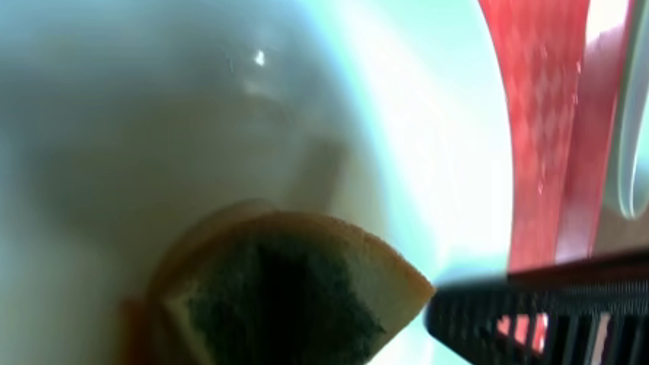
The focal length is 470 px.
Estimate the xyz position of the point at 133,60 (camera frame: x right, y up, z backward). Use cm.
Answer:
(-3.0, 1.9, -7.1)

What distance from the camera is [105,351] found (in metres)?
0.073

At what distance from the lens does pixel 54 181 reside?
65 mm

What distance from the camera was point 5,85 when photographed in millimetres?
59

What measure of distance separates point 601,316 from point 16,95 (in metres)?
0.140

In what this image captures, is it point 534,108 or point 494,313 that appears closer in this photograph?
point 494,313

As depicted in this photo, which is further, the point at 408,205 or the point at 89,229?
the point at 408,205

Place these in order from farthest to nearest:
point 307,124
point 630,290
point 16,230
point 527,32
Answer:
point 527,32 → point 630,290 → point 307,124 → point 16,230

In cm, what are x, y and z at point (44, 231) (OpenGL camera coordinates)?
(-4.1, -0.7, -6.5)

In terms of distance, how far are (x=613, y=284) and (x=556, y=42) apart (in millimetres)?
126

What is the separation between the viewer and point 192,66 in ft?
0.260

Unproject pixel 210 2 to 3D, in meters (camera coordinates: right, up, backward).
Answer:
(-0.019, 0.030, -0.078)

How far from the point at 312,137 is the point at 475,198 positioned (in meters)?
0.063

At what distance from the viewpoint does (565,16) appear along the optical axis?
0.703ft

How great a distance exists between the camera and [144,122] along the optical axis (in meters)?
0.074

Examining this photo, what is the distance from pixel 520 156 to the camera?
0.207 metres

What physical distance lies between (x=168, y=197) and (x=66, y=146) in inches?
0.75

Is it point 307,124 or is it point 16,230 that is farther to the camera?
point 307,124

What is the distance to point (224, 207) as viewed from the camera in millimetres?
88

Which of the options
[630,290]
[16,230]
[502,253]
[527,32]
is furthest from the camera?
[527,32]

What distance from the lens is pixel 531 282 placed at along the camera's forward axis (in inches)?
5.49

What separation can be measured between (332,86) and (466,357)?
0.095 m

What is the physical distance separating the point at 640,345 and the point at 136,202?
12.7cm
